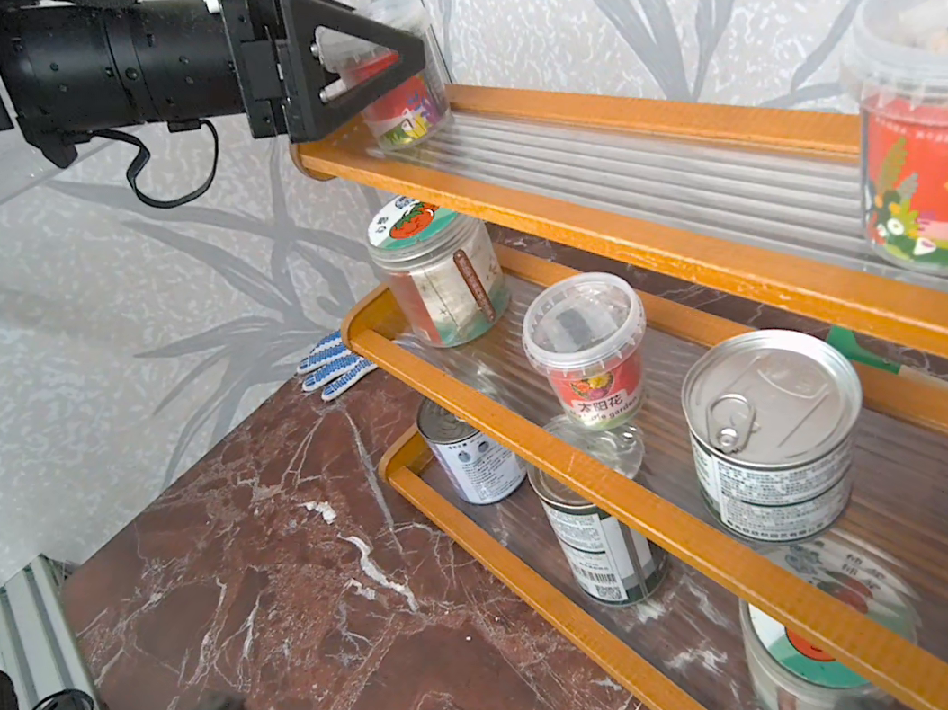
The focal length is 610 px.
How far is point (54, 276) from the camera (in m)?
0.64
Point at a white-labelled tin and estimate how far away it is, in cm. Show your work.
Position in the image: (481, 466)
Edge pixels: (419, 431), (512, 491)
Span in pixels = sqrt((512 - 419)^2 + (491 - 431)^2) = 111 px
Real span: about 9.6 cm
Distance = focal length * real span / span in pixels = 610 * 9.6 / 111 = 52.8 cm
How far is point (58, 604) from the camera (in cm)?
63.8
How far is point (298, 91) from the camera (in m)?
0.32
